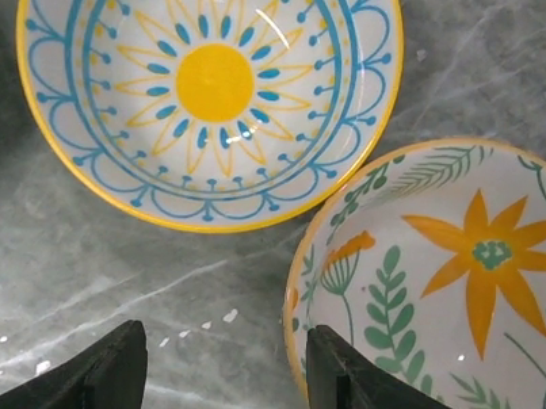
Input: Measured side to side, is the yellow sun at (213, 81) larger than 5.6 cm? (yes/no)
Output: no
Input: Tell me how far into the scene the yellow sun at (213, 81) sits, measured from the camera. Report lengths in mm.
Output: 214 mm
